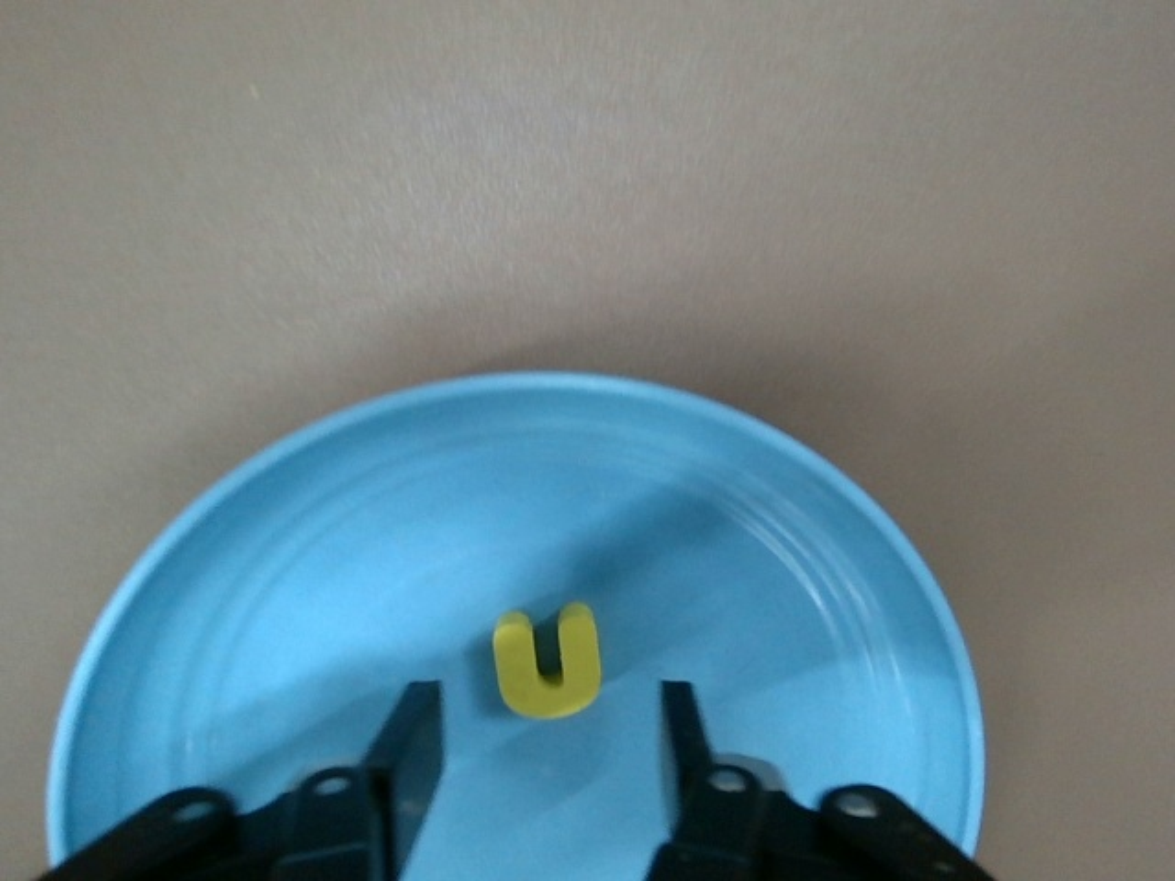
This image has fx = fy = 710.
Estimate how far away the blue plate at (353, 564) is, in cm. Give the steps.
Actual size ≈ 17.5 cm
Edges: (100, 622), (959, 631)
Size in pixels = √((959 − 100)² + (631 − 622)²) = 859 px
Distance = focal length × actual size / size in pixels = 710 × 17.5 / 859 = 14.5 cm
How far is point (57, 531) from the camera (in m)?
0.158
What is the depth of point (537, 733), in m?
0.171
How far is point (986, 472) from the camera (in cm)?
17.6
